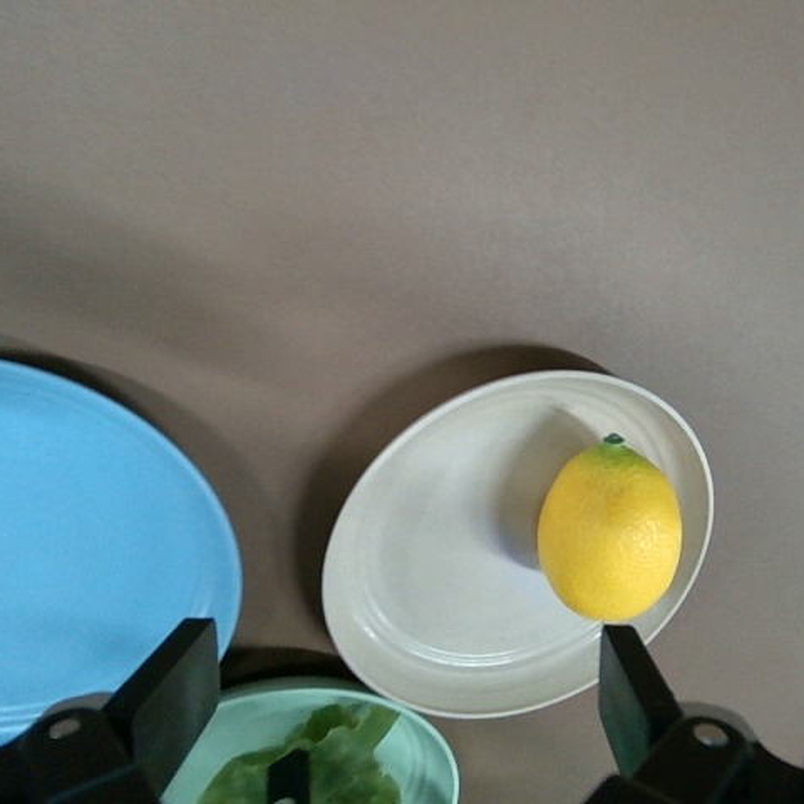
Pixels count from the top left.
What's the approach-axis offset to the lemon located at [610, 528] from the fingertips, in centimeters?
Roughly 10.5 cm.
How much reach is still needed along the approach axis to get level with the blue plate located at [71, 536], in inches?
Roughly 4.0 in.
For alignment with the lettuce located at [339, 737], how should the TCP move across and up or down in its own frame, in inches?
Left by 1.9 in; down by 4.8 in.
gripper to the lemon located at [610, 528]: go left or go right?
Right.
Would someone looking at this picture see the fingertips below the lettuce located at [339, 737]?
No.
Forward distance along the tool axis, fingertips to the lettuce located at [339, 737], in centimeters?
Roughly 15.7 cm.
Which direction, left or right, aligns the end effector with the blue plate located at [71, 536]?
Left.
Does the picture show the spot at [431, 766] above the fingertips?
No.
